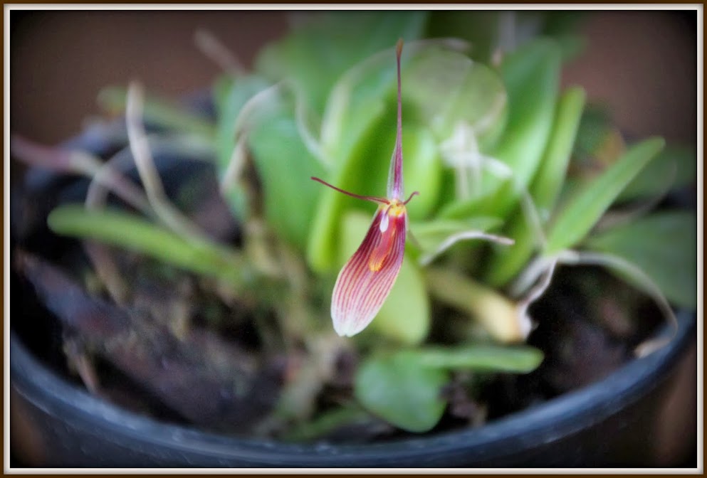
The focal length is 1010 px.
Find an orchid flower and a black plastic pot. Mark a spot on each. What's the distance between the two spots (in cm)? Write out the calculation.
Orchid flower: pixel (374, 247), depth ~ 14.4 cm
Black plastic pot: pixel (493, 444), depth ~ 16.3 cm
Offset across the image ~ 3.8 cm
Depth offset = 16.3 - 14.4 = 1.9 cm
Distance = sqrt(offset across the image**2 + depth offset**2) = sqrt(3.8**2 + 1.9**2) = 4.2 cm
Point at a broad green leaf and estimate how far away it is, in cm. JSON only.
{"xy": [149, 241], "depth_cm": 19.4}
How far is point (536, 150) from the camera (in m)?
0.181
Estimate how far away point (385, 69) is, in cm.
19.5
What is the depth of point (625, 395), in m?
0.169
